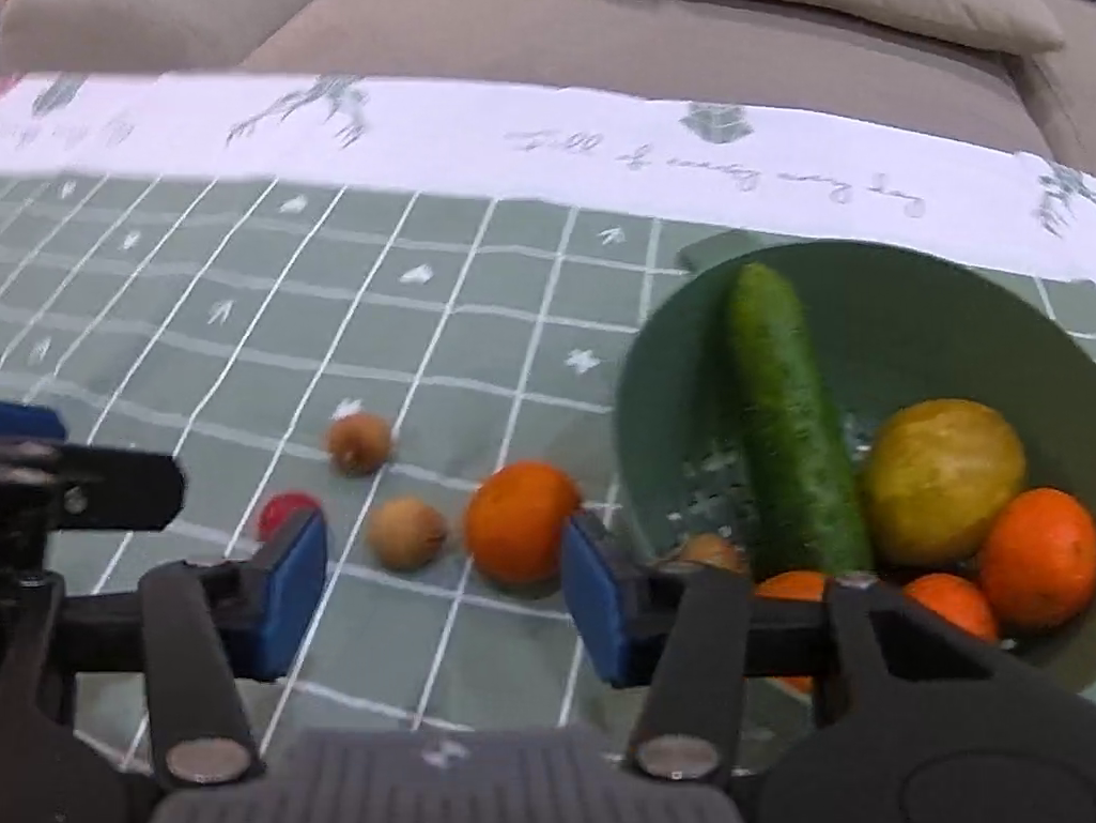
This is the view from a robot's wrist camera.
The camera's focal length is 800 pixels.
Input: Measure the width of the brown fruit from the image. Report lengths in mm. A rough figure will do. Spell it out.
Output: thirty millimetres
